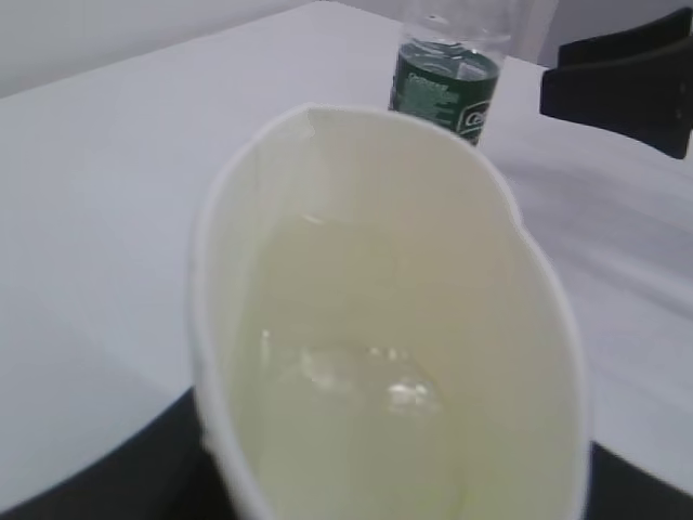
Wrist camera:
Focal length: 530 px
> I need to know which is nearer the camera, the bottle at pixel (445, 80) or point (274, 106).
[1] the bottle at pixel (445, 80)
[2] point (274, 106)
[1]
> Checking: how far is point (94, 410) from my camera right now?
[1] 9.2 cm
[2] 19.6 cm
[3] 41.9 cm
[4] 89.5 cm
[2]
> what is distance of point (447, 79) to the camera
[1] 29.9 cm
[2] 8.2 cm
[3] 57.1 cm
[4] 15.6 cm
[1]
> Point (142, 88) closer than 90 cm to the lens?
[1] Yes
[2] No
[1]
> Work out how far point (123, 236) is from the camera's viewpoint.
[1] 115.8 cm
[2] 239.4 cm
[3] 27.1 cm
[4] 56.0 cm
[3]
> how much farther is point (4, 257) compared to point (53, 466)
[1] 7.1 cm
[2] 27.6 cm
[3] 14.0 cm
[1]
